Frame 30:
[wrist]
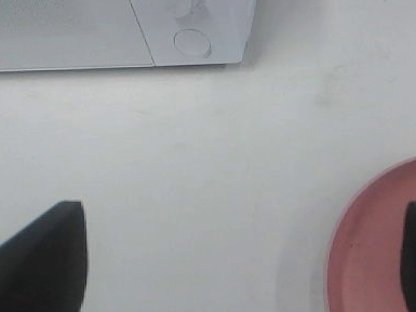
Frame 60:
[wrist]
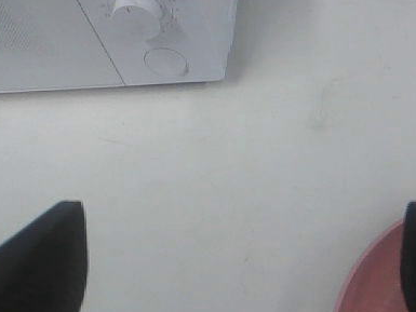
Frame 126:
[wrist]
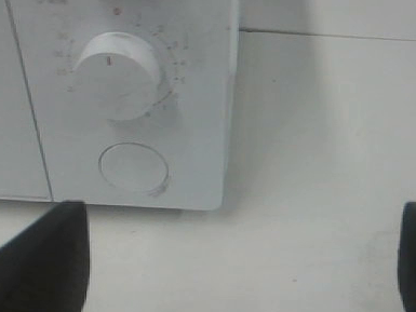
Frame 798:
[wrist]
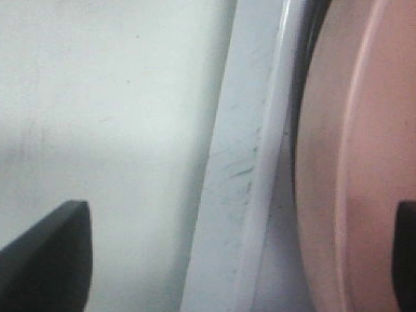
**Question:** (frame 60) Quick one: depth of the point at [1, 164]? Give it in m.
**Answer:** 0.493

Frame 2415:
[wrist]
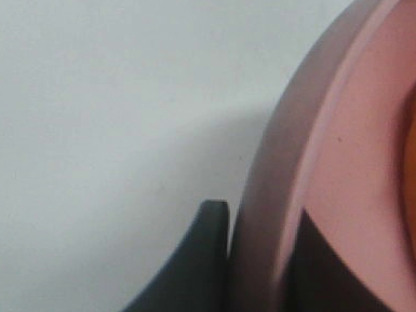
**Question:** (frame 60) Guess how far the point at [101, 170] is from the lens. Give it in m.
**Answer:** 0.464

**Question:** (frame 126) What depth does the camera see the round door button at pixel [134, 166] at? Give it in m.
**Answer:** 0.286

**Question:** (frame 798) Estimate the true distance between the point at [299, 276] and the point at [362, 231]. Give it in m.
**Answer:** 0.024

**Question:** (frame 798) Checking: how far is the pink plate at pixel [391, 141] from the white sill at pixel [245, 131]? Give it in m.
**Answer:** 0.048

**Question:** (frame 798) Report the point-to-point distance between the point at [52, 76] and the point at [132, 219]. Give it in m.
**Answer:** 0.057

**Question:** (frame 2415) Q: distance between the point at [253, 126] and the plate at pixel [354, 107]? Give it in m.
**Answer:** 0.172

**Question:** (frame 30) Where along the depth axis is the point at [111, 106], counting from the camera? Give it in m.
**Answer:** 0.553

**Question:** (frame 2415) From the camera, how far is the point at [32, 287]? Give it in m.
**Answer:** 0.253

